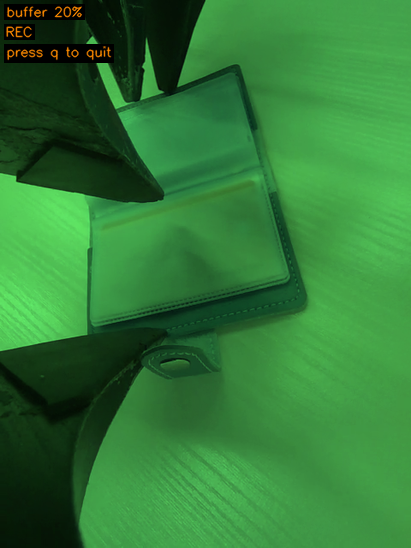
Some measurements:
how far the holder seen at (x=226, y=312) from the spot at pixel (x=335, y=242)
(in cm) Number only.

5.6

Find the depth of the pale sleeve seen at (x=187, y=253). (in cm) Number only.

16.0

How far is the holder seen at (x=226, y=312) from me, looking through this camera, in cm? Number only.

14.5

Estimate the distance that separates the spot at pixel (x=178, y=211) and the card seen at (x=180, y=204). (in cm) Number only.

0.4

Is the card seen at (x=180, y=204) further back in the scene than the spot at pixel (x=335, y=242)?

Yes

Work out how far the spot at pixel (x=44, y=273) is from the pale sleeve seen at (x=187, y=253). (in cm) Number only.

8.9

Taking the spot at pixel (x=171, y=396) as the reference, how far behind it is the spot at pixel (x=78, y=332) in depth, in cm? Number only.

2.6

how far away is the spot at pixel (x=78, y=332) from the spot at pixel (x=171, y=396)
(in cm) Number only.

6.0

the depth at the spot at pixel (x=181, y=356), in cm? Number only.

11.3

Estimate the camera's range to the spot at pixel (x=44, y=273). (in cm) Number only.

19.0

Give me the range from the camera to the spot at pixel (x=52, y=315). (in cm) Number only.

17.6

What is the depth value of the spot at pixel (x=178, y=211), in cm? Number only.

17.0

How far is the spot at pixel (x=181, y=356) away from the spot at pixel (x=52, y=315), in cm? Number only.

9.6

